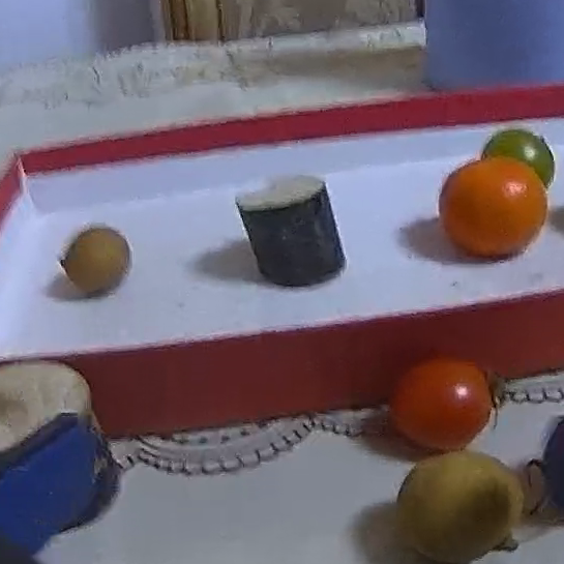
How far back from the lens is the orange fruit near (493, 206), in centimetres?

29.0 cm

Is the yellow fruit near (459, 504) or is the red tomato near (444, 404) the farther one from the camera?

The red tomato

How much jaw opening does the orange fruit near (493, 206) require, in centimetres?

4.4 cm

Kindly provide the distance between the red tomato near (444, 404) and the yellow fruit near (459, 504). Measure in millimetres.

40 mm

